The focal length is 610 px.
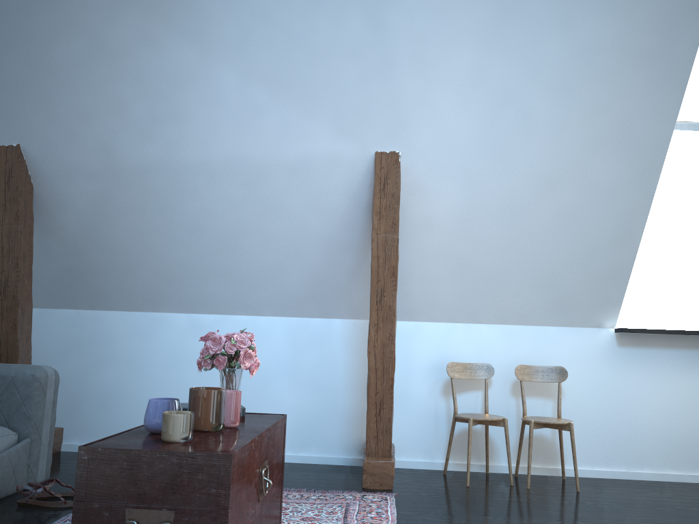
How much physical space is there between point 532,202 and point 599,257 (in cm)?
59

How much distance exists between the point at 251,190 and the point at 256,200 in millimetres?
71

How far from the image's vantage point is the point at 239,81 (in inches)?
128

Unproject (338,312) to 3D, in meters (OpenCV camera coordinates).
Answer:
(-0.07, 0.34, 4.06)

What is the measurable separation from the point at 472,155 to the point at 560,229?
0.73m

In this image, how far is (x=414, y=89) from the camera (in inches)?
126

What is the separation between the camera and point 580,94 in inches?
125

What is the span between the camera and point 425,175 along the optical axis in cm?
347

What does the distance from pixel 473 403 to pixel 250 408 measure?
4.83ft

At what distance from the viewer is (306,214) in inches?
144

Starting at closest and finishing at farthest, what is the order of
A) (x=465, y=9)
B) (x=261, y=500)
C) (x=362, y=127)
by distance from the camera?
(x=261, y=500) < (x=465, y=9) < (x=362, y=127)

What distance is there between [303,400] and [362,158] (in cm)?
167

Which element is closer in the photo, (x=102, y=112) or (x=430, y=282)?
(x=102, y=112)

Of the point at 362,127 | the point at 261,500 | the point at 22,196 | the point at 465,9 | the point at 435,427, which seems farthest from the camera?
the point at 435,427

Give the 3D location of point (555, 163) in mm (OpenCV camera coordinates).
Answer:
(1153, -551, 3380)

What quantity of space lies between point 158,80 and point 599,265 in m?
2.79

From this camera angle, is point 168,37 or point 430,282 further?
point 430,282

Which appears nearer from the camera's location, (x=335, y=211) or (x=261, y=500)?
(x=261, y=500)

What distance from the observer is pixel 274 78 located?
3225 mm

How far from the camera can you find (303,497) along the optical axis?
3106mm

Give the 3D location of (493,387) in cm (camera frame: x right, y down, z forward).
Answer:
(95, 82, 397)

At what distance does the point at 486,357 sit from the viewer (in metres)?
4.00

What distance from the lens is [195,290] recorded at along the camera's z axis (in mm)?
4035
